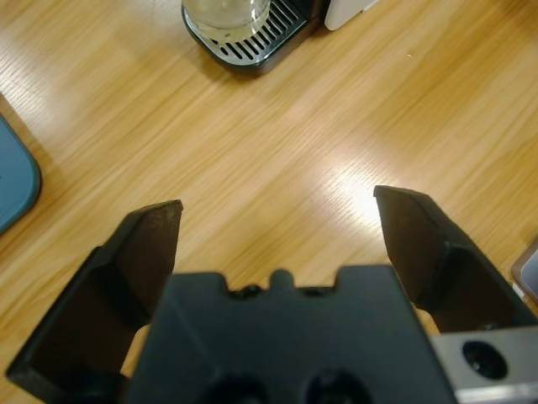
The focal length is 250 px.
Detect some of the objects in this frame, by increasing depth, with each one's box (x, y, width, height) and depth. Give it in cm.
blue tray: [0, 117, 41, 117], 19.5 cm
black coffee machine: [182, 0, 195, 76], 19.7 cm

